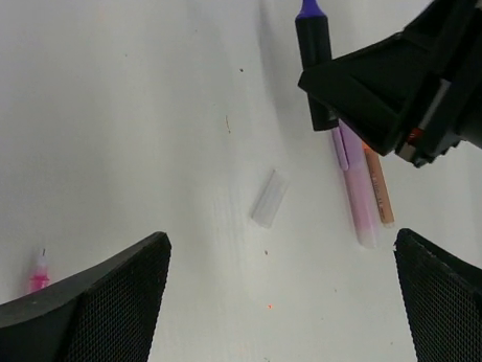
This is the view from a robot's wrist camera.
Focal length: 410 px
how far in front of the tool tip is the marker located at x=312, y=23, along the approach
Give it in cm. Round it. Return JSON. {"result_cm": 16}
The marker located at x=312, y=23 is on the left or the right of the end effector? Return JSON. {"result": "right"}
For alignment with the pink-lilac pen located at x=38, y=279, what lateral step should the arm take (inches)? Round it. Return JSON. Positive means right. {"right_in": -5}
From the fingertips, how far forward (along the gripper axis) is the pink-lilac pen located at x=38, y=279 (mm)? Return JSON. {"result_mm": 16}
